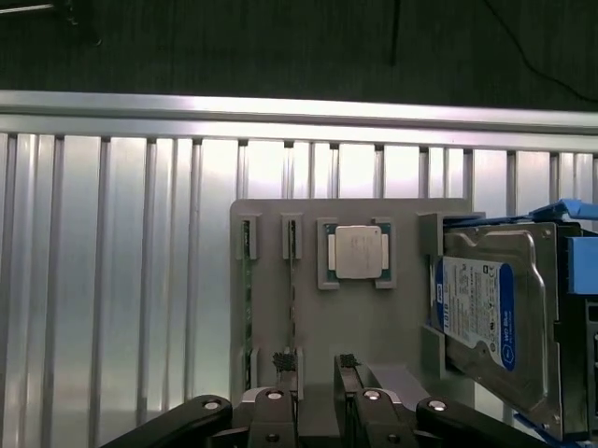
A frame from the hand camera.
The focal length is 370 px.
point 171,373 depth from viewpoint = 31.1 cm
camera depth of point 418,133 = 32.6 cm
distance from camera to the ram at 291,300 = 30.5 cm
the ram at 291,300 to point 171,373 straight line = 12.2 cm
point 121,122 z-depth = 31.8 cm
